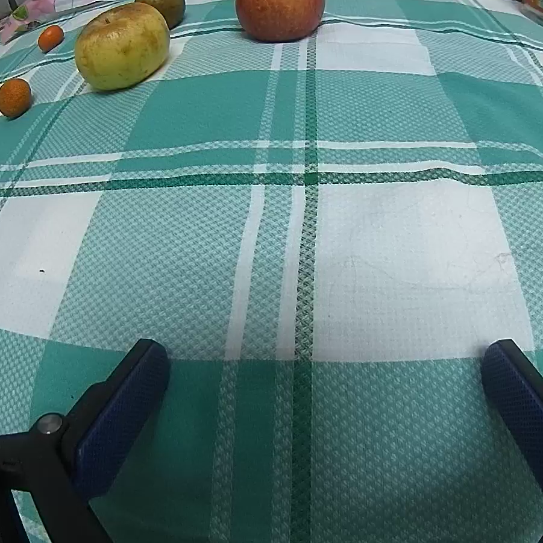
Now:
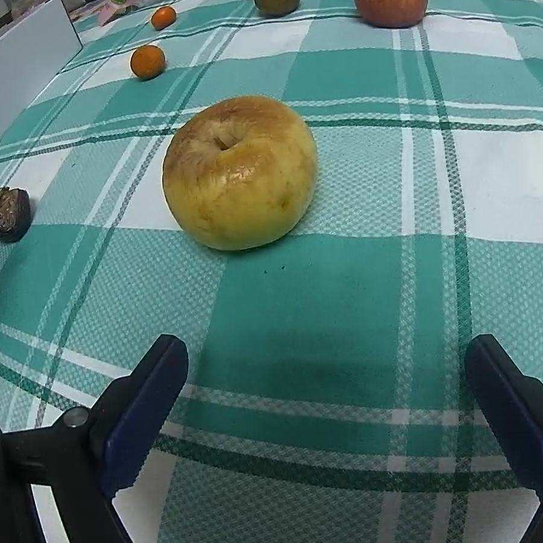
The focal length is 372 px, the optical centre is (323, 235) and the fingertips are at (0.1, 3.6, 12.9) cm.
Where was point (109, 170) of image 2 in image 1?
out of view
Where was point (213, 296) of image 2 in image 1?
[27, 411]
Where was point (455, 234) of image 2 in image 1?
[295, 359]
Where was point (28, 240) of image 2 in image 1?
out of view
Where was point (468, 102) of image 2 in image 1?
[350, 141]
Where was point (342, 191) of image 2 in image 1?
[159, 292]
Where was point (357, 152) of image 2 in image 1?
[187, 226]
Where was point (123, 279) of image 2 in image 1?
out of view
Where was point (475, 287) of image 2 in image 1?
[319, 437]
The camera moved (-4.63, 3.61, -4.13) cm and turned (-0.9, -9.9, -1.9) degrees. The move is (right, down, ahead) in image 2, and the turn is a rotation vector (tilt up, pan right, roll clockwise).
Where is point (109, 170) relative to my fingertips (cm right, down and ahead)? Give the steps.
Match in image 1: out of view, so can't triangulate
Depth ≈ 21.1 cm
Right of the camera ≈ -13.9 cm
Down from the camera ≈ -4.2 cm
Offset = (right, down, depth) - fingertips = (-13.9, -4.2, 21.1) - (0.1, 3.6, 12.9) = (-14.0, -7.8, 8.2) cm
If I closed now, would that point be between the fingertips? no
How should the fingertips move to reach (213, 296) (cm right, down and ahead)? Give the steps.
Match in image 1: (27, 411)
Lens distortion: too large to triangulate
Depth ≈ 14.8 cm
Right of the camera = (x - centre x) * depth / focal length = (213 - 323) * 14.8 / 372 = -4.4 cm
Down from the camera = (y - centre y) * depth / focal length = (296 - 235) * 14.8 / 372 = 2.4 cm
Offset = (right, down, depth) - fingertips = (-4.4, 2.4, 14.8) - (0.1, 3.6, 12.9) = (-4.5, -1.2, 1.9) cm
If I closed now, would that point be between the fingertips? no
